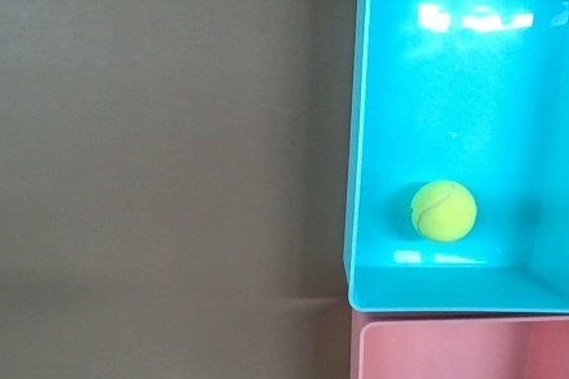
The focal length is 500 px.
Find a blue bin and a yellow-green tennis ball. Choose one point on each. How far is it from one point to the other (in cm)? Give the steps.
Blue bin: pixel (497, 57), depth ~ 51.1 cm
Yellow-green tennis ball: pixel (443, 207), depth ~ 50.0 cm
Gap in the image plane ~ 16.8 cm
Depth gap = 51.1 - 50.0 = 1.1 cm
Straight-line distance = sqrt(gap in the image plane**2 + depth gap**2) = sqrt(16.8**2 + 1.1**2) = 16.8 cm
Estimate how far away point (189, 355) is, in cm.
59.1
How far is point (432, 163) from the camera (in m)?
0.539
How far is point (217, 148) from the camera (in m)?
0.530
